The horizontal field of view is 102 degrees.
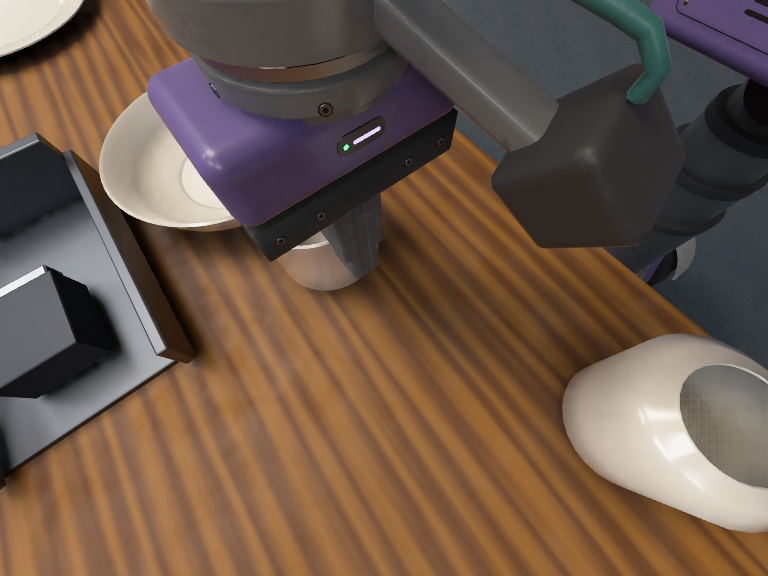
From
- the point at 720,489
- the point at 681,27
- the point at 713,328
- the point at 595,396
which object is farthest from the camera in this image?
the point at 713,328

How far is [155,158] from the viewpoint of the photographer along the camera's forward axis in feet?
1.142

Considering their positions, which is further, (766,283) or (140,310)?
(766,283)

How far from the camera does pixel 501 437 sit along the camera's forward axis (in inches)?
9.64

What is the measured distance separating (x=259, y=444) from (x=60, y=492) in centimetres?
15.2

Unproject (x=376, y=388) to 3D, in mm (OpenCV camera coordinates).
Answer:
(-6, 84, 262)

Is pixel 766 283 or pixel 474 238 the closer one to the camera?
pixel 474 238

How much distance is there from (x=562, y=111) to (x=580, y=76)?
1.976 meters

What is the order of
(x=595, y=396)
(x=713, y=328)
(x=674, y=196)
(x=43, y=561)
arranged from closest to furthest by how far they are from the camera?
(x=595, y=396), (x=43, y=561), (x=674, y=196), (x=713, y=328)

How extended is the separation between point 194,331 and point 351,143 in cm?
26.2

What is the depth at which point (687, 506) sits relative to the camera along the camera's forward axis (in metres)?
0.158

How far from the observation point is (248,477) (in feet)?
0.787

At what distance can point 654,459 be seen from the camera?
16.3 cm

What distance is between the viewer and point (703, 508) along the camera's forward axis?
0.508 feet

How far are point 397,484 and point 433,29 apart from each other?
0.263m

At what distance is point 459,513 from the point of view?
22.7cm

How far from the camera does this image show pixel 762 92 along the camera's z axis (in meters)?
0.353

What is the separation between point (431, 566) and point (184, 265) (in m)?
0.330

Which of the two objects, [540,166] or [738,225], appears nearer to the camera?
[540,166]

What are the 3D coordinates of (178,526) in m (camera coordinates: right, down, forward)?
(-0.150, 0.174, 0.229)

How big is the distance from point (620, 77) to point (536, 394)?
25.2 centimetres

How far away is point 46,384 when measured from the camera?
0.833ft

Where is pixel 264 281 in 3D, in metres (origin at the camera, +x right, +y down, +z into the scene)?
(-0.116, -0.006, 0.304)
